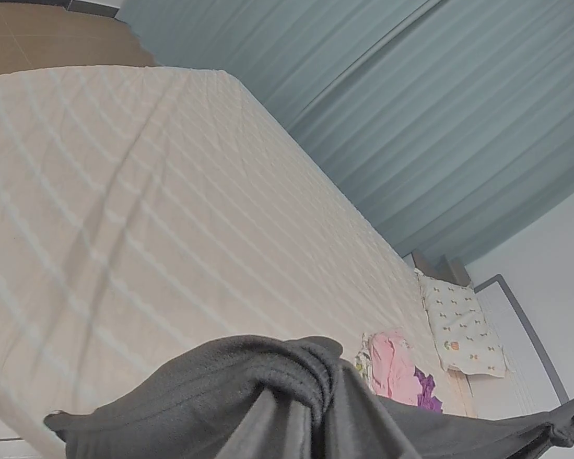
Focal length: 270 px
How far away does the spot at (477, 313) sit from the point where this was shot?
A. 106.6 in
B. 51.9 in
B.

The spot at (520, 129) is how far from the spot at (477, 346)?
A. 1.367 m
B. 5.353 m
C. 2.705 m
A.

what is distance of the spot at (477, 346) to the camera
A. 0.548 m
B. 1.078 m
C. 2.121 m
B.

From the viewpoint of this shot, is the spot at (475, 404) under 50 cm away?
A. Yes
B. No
B.

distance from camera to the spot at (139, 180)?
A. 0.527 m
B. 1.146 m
A.

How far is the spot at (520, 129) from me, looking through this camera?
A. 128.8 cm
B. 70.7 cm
A.

